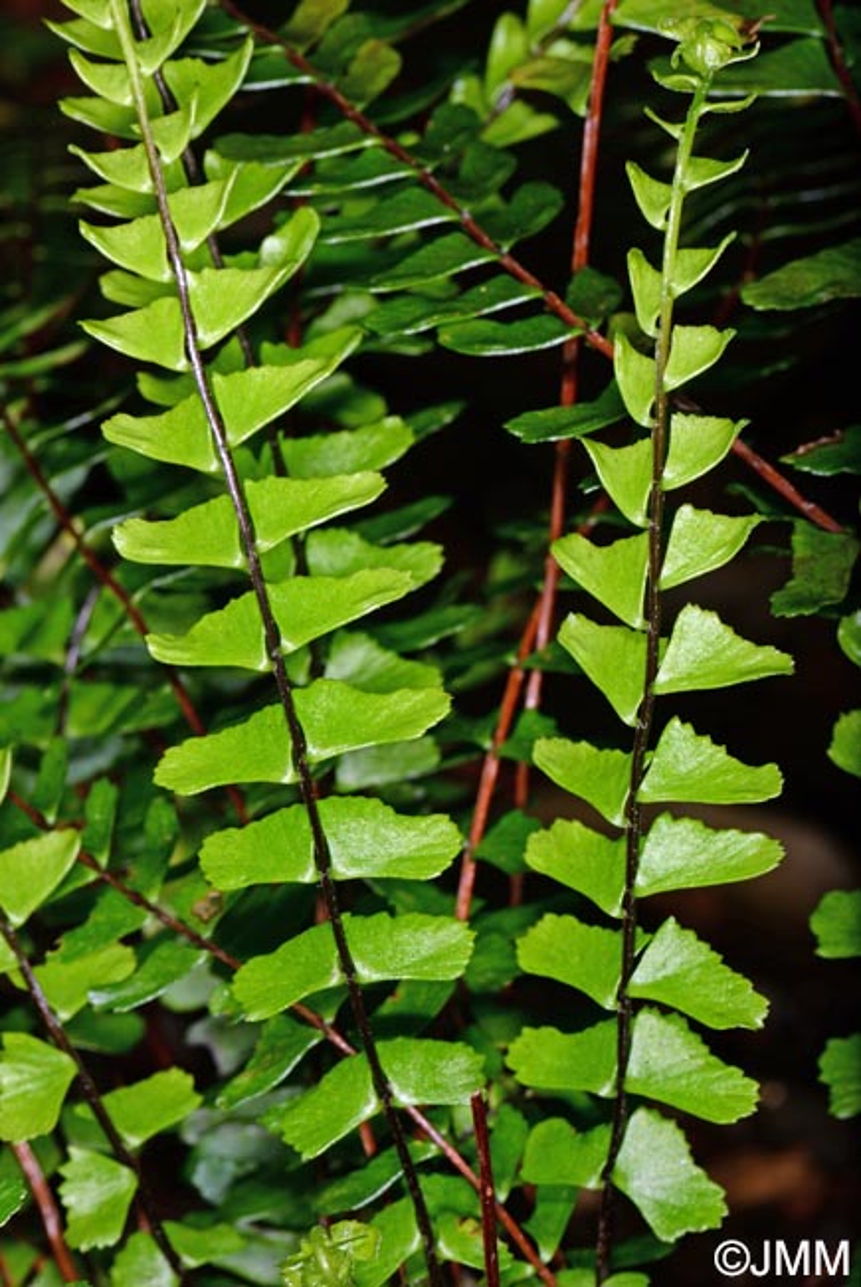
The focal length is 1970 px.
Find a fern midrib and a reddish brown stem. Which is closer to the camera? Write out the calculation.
Fern midrib: at (646, 701), depth ≈ 23.3 cm
Reddish brown stem: at (491, 769), depth ≈ 29.4 cm
Depths: 23.3 < 29.4
Closer: fern midrib
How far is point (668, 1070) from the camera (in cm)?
24.5
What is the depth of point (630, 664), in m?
0.238
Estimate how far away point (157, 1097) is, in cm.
27.4
